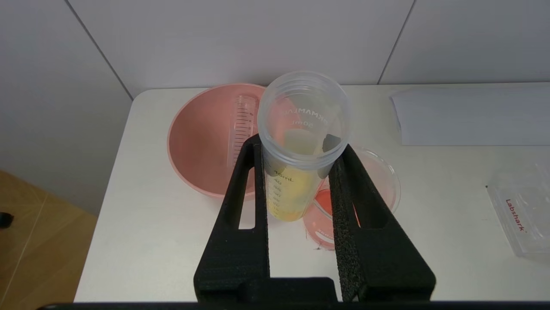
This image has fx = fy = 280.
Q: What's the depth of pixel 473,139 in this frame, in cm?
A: 38.5 cm
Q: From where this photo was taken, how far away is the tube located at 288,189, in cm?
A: 12.2 cm
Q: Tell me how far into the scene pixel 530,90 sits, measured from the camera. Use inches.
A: 16.7 in
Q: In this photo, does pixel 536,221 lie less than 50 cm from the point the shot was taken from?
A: yes
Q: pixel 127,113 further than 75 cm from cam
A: no
